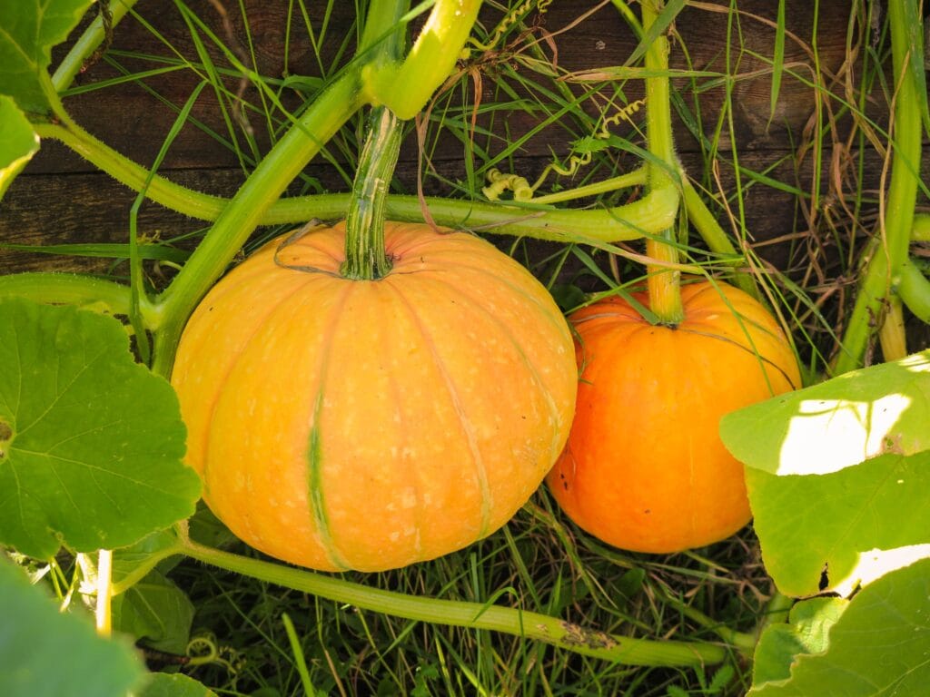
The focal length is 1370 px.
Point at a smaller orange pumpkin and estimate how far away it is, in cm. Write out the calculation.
Location: (666, 417)
Opposite edges: (614, 545), (722, 283)
Size in pixels = sqrt((722 - 614)^2 + (545 - 283)^2) = 283 px
Real size ≈ 20.0 cm
Distance = focal length * real size / size in pixels = 1370 * 20.0 / 283 = 96.8 cm
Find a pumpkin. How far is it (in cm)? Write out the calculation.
Location: (375, 397)
Opposite edges: (188, 426), (573, 364)
Size in pixels = sqrt((573 - 188)^2 + (426 - 364)^2) = 390 px
Real size ≈ 24.1 cm
Distance = focal length * real size / size in pixels = 1370 * 24.1 / 390 = 84.7 cm
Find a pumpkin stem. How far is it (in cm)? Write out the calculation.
Location: (372, 199)
Opposite edges: (359, 279), (385, 108)
Size in pixels = sqrt((385 - 359)^2 + (279 - 108)^2) = 173 px
Real size ≈ 11.0 cm
Distance = focal length * real size / size in pixels = 1370 * 11.0 / 173 = 87.1 cm
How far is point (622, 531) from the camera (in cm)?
99.7
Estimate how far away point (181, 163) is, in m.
0.99
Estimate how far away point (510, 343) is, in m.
0.86
